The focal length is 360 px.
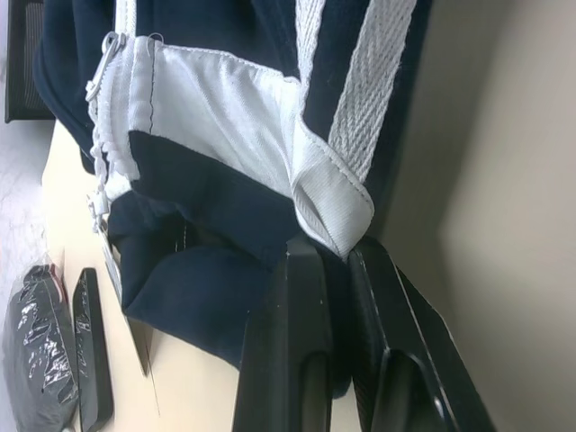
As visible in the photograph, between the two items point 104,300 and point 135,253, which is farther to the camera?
point 104,300

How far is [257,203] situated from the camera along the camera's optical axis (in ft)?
0.356

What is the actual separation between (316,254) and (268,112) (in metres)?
0.046

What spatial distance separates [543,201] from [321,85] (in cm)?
4.8

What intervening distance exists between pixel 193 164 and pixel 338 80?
0.065 meters

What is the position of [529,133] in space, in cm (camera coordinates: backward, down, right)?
(-7.0, -1.7, 4.8)

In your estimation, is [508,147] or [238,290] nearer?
[508,147]

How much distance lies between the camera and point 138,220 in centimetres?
14.5

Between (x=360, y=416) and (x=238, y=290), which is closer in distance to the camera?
(x=360, y=416)

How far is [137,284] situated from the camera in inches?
5.45

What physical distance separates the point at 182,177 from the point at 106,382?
26.1 cm

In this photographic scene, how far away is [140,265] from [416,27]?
0.123 meters

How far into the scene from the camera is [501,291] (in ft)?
0.237

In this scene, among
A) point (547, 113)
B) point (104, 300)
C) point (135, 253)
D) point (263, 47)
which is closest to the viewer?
point (547, 113)

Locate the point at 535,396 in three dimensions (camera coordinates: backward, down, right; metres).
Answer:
(-0.068, 0.035, 0.048)

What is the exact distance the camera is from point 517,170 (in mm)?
71

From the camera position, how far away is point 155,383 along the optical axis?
0.702ft

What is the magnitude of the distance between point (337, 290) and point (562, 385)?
4.4 cm

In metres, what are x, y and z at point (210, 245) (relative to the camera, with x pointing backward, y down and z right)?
(-0.133, 0.010, -0.029)

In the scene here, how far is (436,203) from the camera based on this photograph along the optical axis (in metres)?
0.080

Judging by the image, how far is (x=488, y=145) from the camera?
7.5 cm

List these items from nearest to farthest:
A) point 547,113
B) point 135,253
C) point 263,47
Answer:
1. point 547,113
2. point 263,47
3. point 135,253

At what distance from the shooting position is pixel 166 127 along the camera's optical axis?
11.6 centimetres
